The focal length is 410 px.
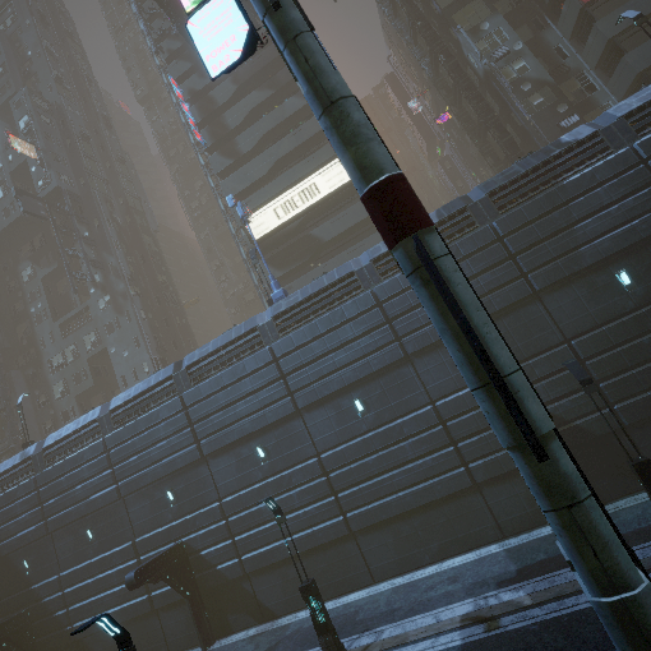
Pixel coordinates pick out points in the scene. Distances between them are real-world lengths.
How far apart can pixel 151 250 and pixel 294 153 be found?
83.0 feet

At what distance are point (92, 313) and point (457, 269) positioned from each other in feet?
151

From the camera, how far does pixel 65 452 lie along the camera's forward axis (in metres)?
25.3

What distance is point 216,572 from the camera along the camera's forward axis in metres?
20.8

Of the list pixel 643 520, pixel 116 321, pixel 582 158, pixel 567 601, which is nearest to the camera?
pixel 567 601

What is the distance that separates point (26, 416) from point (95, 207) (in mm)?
24333

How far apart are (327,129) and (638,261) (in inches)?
620

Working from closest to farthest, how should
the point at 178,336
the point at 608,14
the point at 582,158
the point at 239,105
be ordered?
the point at 582,158, the point at 608,14, the point at 239,105, the point at 178,336

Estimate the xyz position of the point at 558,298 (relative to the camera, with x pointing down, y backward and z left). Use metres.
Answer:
(-1.19, -17.65, -9.70)

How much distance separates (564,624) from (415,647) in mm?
4430

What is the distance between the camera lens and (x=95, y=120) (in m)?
54.0

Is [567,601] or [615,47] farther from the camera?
[615,47]

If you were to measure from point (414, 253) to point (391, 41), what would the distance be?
52618mm

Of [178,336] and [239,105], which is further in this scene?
[178,336]

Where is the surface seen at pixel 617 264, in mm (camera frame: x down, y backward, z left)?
(-2497, -17139, -11744)

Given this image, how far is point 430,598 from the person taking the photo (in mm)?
15503

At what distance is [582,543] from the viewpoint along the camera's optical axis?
563 centimetres

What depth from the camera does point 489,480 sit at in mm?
17805

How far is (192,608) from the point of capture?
2032cm

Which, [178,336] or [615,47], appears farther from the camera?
[178,336]

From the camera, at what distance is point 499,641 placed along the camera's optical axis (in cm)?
1167

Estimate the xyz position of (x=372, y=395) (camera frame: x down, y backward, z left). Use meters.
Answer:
(3.24, -19.53, -2.14)

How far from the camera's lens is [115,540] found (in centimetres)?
2303
